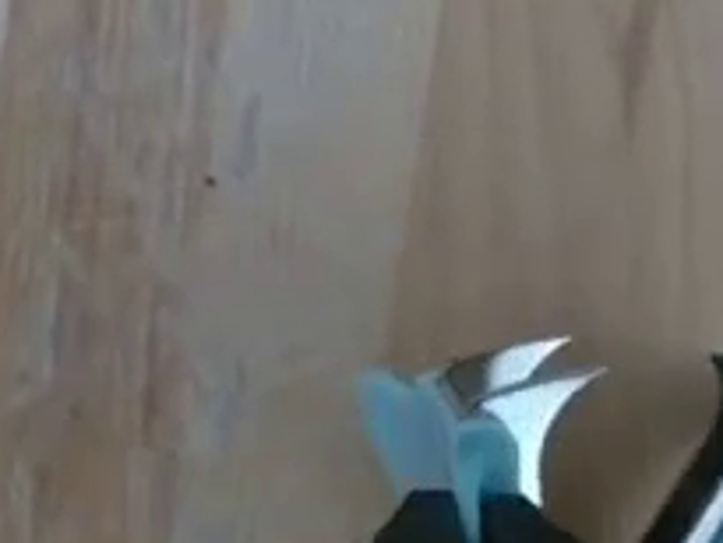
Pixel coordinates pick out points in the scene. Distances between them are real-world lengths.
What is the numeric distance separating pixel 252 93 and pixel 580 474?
57 millimetres

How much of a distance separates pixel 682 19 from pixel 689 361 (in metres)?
0.040

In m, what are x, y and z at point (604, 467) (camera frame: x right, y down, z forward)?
(0.029, 0.023, 0.133)

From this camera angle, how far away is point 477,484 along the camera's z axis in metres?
0.112

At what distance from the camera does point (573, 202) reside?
131 mm

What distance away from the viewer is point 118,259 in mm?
120

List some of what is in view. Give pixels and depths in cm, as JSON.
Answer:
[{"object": "light blue staple remover", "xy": [700, 495], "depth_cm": 12.5}]

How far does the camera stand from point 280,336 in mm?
124

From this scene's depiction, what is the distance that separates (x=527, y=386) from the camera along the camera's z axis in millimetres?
123

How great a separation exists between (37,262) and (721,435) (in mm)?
77

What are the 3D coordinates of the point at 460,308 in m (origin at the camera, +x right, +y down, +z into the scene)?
(0.011, 0.004, 0.129)

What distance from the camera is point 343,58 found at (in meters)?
0.125

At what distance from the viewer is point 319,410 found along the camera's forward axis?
0.413 ft

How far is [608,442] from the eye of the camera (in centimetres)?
13.3
